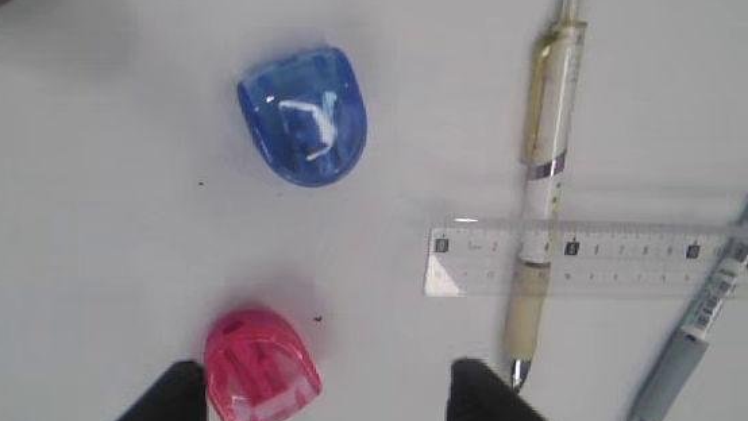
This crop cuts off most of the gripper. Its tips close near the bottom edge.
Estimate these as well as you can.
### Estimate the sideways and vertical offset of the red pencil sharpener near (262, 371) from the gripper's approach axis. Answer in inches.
left: 0.8 inches, down: 2.1 inches

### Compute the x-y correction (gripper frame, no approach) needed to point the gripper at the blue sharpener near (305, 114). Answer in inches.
left: 0.2 inches, up: 1.3 inches

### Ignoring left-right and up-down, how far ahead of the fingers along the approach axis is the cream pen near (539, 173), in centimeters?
around 12.5 centimeters

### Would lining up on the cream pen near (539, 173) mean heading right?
yes

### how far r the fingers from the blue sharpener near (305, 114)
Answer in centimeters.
around 10.6 centimeters

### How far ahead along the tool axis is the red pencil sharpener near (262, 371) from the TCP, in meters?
around 0.093 meters

